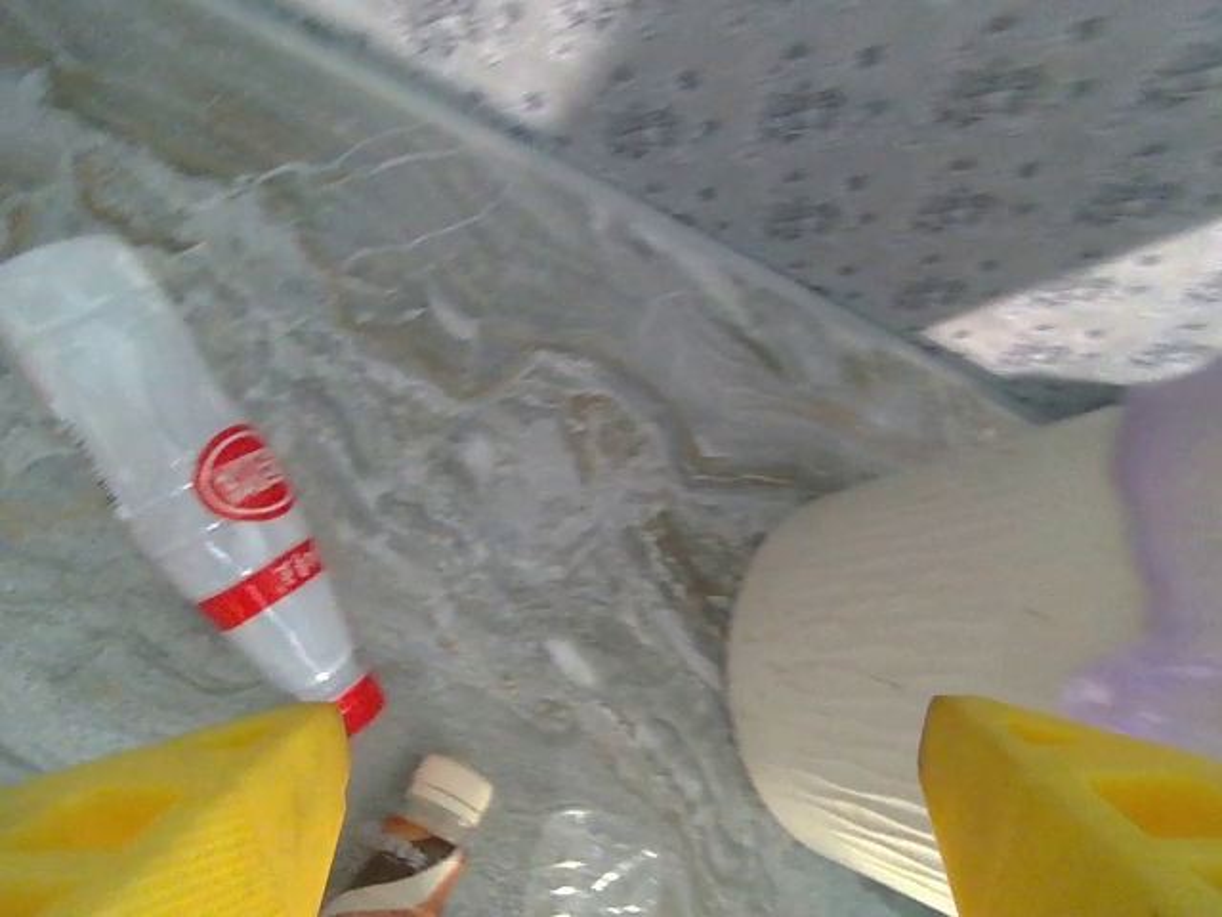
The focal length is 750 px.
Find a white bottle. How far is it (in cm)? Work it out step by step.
Pixel: (191, 478)
Edge pixels: (35, 249), (364, 726)
Size in the image = sqrt((364 - 35)**2 + (726 - 249)**2) = 579 px
True size ~ 20.4 cm
Depth = focal length * true size / size in the image = 750 * 20.4 / 579 = 26.4 cm
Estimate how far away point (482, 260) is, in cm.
38.9
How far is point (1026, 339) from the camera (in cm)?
54.1
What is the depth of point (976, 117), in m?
0.366
